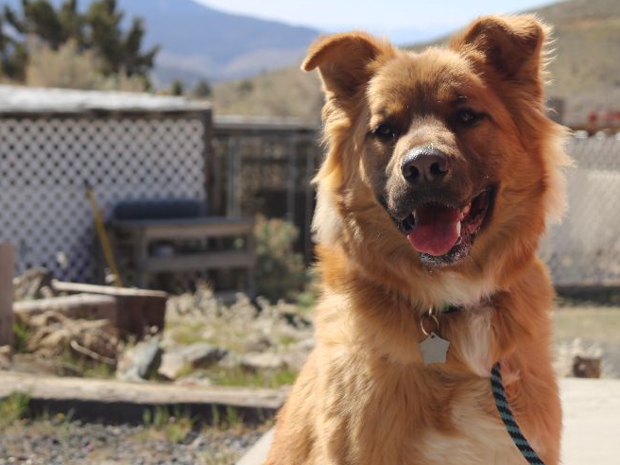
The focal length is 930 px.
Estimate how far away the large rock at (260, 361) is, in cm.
682.8
